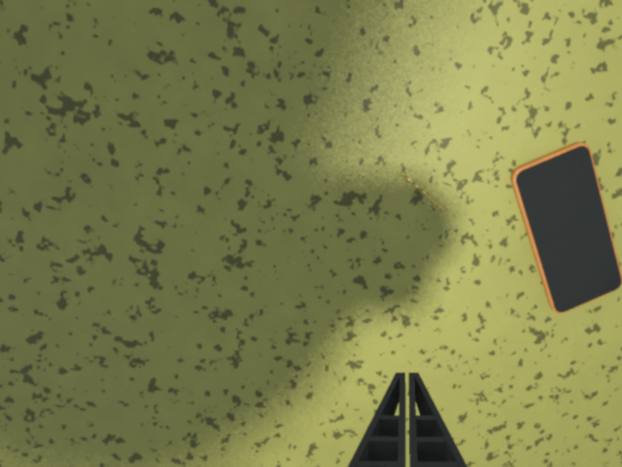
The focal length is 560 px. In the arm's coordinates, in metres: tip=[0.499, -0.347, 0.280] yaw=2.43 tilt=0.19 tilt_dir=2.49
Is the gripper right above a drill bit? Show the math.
Drill bit: at (426, 195)
Where the gripper would land: (334, 167)
Gap right in the picture ≈ 0.072 m
Gap up in the picture ≈ -0.025 m
Picture right, in the arm's axes = (cos(yaw), sin(yaw)) = (cos(2.43), sin(2.43)) = (-0.757, 0.653)
Picture up, in the arm's axes = (-sin(yaw), cos(yaw)) = (-0.653, -0.757)
Move = gap right · picture right + gap up · picture up = 0.072 · (-0.757, 0.653) + (-0.025) · (-0.653, -0.757) = (-0.038, 0.066) m
New position = tip + move = (0.499, -0.347) + (-0.038, 0.066) = (0.461, -0.281) m
Distance to move = √((-0.038)² + 0.066²) = 0.076 m
Lined up (within 0.02 m)? 0.076 ≥ 0.02, so no
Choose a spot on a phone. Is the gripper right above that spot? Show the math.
Phone: at (568, 227)
Where the gripper would land: (334, 167)
Gap right in the picture ≈ 0.196 m
Gap up in the picture ≈ -0.058 m
Picture right, in the arm's axes = (cos(yaw), sin(yaw)) = (cos(2.43), sin(2.43)) = (-0.757, 0.653)
Picture up, in the arm's axes = (-sin(yaw), cos(yaw)) = (-0.653, -0.757)
Move = gap right · picture right + gap up · picture up = 0.196 · (-0.757, 0.653) + (-0.058) · (-0.653, -0.757) = (-0.110, 0.172) m
New position = tip + move = (0.499, -0.347) + (-0.110, 0.172) = (0.389, -0.175) m
Distance to move = √((-0.110)² + 0.172²) = 0.204 m
Lined up (within 0.02 m)? 0.204 ≥ 0.02, so no
